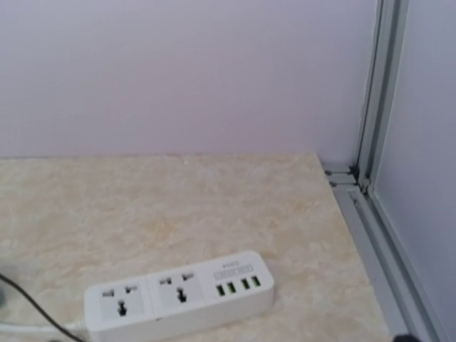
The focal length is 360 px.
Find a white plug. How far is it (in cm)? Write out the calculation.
Position in the image: (154, 306)
Endpoints: (86, 321), (273, 280)
Size in the image = sqrt((273 - 86)^2 + (321 - 280)^2) = 191 px
Physical size: about 15.7 cm
Distance from the camera = focal length * physical size / size in the image = 360 * 15.7 / 191 = 29.6 cm
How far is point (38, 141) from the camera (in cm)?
53.5
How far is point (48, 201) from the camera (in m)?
0.45
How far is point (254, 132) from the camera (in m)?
0.53
